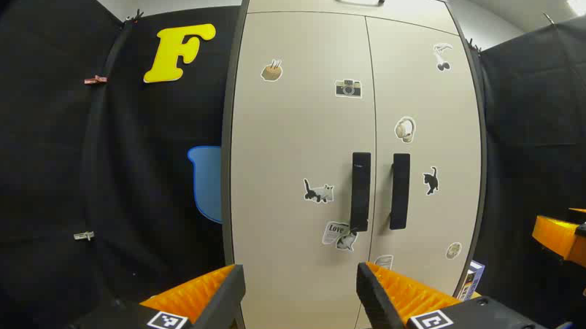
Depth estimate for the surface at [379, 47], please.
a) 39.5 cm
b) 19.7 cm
a) 39.5 cm
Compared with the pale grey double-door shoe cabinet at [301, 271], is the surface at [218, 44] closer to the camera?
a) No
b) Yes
a) No
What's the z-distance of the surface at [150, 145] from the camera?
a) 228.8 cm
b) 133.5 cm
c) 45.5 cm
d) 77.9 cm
d) 77.9 cm
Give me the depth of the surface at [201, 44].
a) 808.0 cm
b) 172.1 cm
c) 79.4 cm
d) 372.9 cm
c) 79.4 cm
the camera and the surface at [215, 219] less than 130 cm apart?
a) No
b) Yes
b) Yes
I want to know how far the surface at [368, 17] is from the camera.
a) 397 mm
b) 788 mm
a) 397 mm
